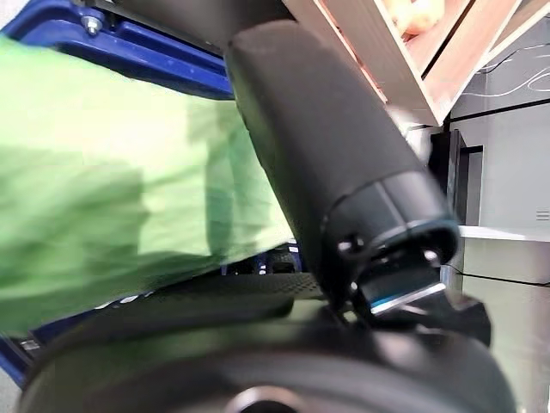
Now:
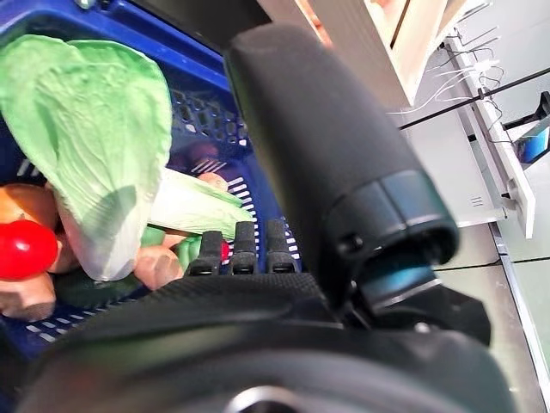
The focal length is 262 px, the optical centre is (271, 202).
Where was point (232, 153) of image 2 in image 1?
hidden
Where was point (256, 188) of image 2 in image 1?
hidden
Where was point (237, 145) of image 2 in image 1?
hidden
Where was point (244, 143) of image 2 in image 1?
hidden
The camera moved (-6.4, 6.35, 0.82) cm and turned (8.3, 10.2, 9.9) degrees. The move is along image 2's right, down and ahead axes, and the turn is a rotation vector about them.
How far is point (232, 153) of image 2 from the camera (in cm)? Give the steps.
In image 1: hidden, so can't triangulate
Depth ≈ 48.4 cm
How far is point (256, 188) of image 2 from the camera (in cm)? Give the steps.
In image 1: hidden, so can't triangulate
Depth ≈ 53.2 cm
